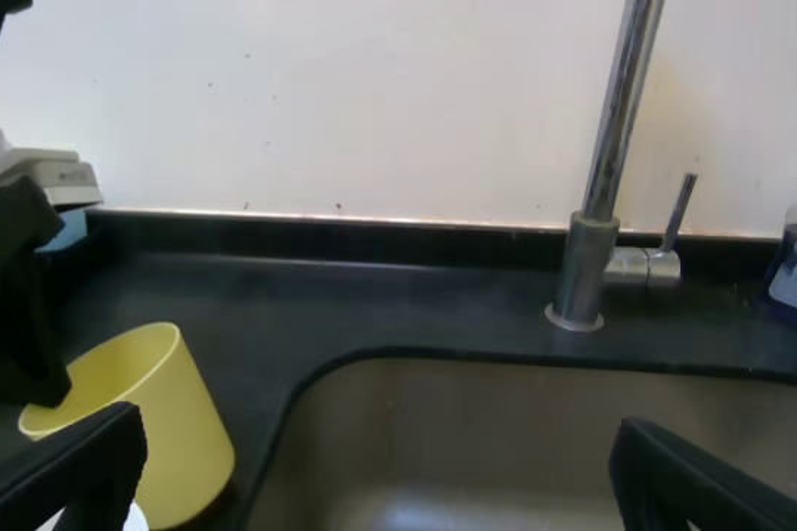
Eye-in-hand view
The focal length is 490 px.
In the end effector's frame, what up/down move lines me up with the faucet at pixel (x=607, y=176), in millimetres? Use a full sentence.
The gripper's vertical error to the faucet at pixel (x=607, y=176), expressed in its own frame, is 37 mm down.
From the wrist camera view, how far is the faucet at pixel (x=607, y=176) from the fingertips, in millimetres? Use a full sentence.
The gap between the jaw tips and the faucet at pixel (x=607, y=176) is about 331 mm.
